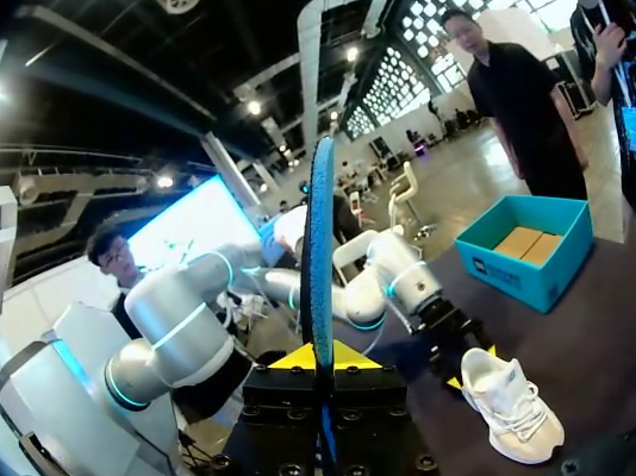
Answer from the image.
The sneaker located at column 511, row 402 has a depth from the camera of 0.23 meters.
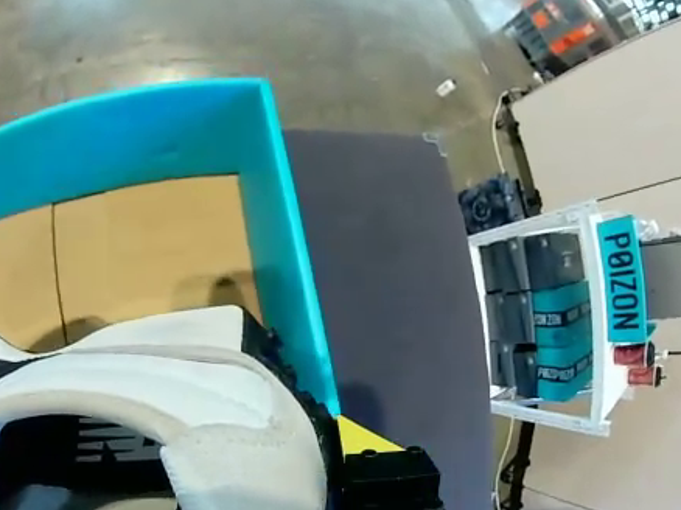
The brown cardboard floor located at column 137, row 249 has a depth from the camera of 0.28 meters.
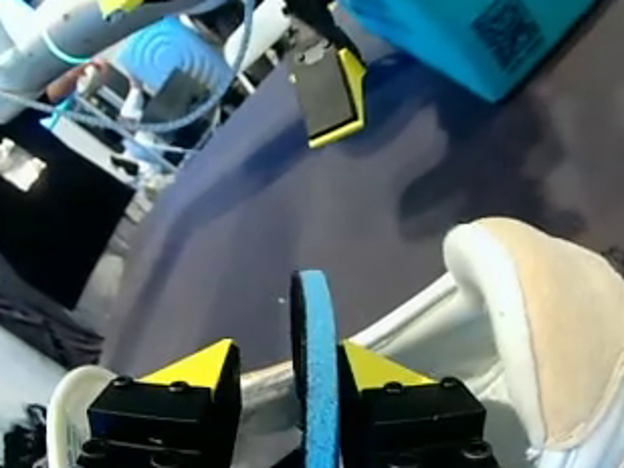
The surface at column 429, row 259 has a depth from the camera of 0.25 meters.
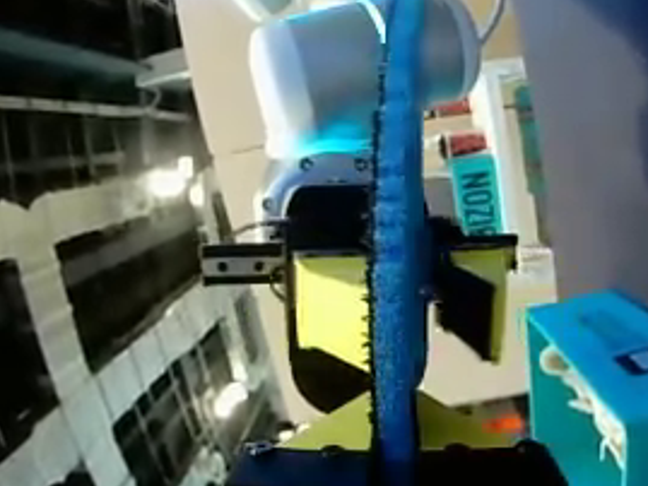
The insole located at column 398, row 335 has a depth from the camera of 0.09 meters.
